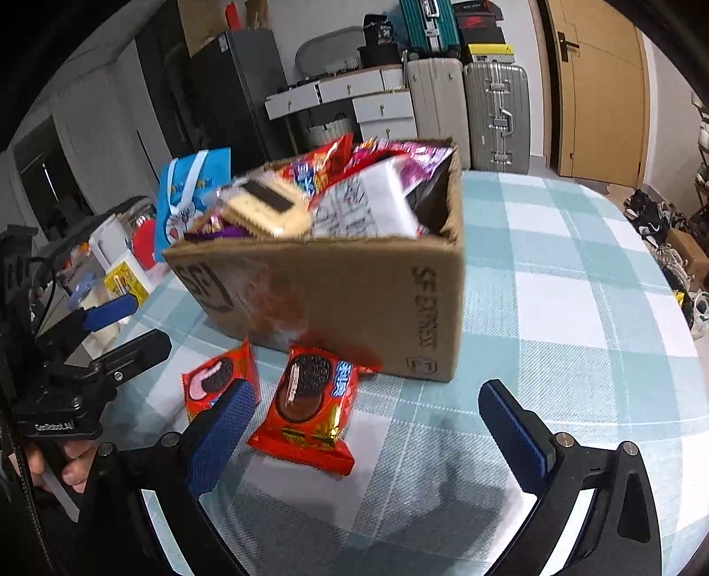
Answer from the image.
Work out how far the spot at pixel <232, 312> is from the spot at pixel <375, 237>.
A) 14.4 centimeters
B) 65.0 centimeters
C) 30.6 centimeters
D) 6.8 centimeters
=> A
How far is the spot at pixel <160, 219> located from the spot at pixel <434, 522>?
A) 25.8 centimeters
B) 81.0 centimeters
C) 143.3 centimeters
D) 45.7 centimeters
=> B
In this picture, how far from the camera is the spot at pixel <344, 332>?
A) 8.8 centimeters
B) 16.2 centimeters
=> B
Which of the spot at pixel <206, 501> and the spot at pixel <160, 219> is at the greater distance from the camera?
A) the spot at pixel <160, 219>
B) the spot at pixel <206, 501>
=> A
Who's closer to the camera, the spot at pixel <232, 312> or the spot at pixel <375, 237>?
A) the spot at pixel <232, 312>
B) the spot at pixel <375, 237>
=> B
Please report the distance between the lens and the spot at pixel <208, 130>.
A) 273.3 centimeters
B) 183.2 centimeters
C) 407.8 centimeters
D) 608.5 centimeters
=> B
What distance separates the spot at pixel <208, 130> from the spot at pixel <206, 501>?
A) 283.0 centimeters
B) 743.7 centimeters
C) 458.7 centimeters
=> A
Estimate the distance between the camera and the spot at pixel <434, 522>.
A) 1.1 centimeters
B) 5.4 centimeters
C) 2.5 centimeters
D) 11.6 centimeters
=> D
